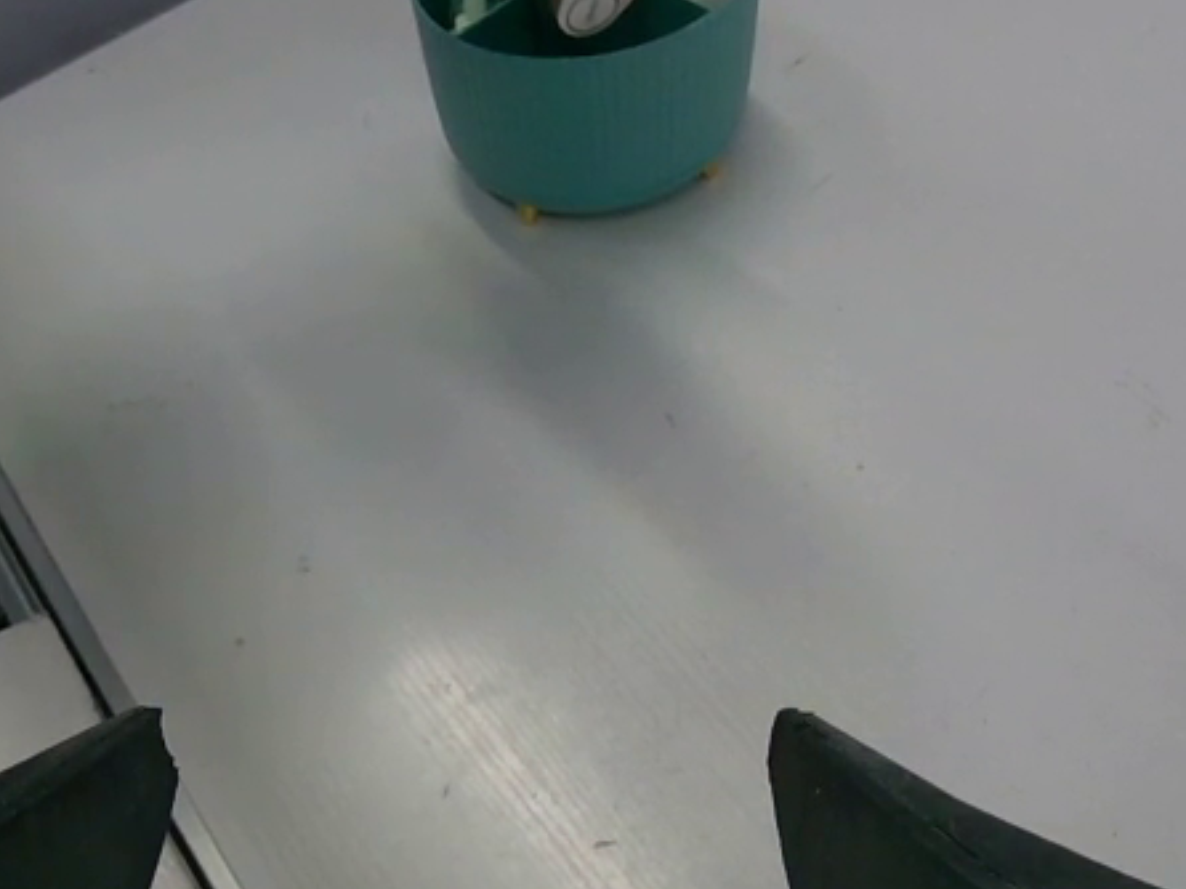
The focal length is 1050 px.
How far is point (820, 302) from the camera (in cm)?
44.9
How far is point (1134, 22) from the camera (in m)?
0.51
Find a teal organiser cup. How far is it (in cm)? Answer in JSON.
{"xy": [599, 123], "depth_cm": 42.0}
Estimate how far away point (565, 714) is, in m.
0.37
